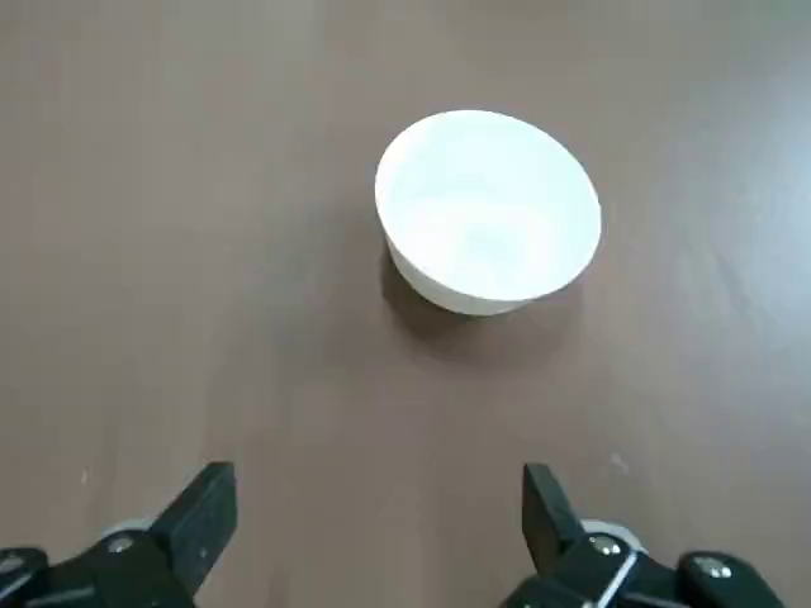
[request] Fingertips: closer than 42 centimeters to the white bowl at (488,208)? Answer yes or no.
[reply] yes
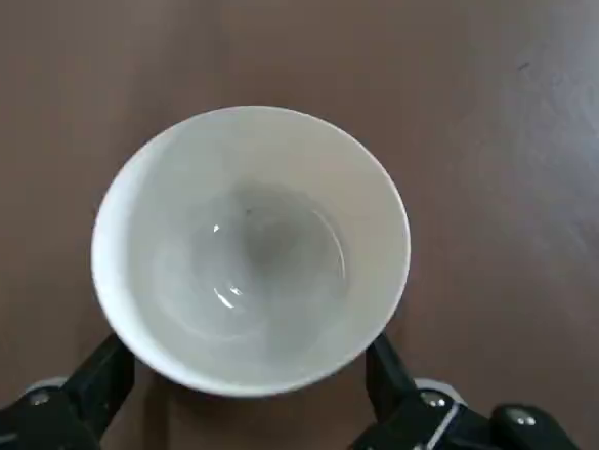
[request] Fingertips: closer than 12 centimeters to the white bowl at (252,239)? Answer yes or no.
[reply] yes
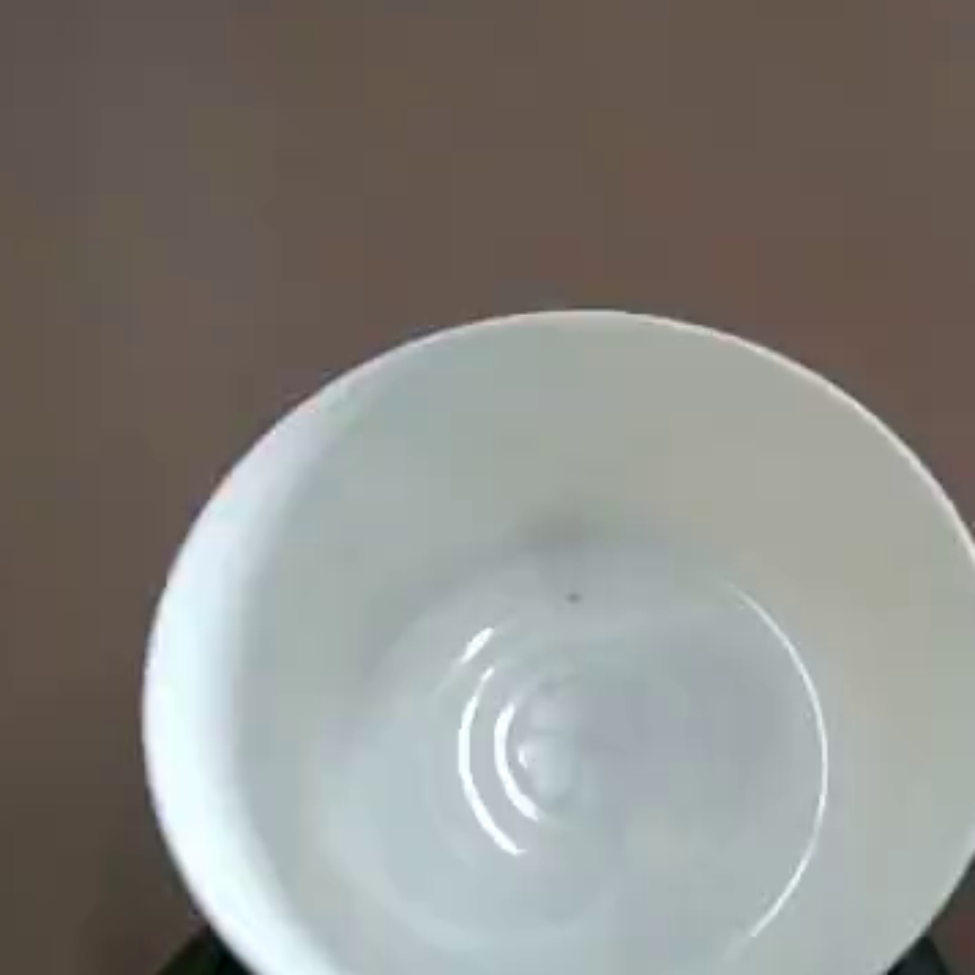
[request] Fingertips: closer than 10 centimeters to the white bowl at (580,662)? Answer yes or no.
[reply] yes
